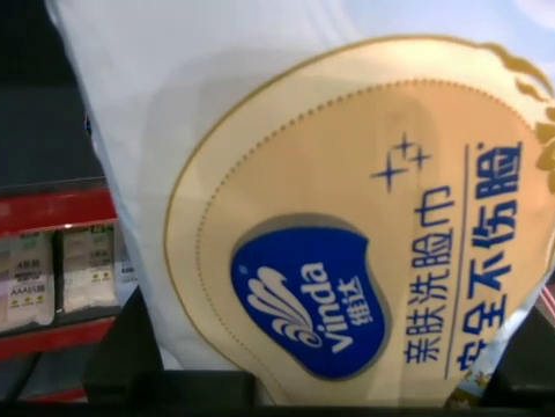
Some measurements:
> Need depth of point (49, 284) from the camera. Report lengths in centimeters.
69.3
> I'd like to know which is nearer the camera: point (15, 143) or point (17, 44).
point (15, 143)
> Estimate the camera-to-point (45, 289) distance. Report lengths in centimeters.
68.6
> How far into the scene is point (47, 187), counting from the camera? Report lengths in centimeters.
35.8
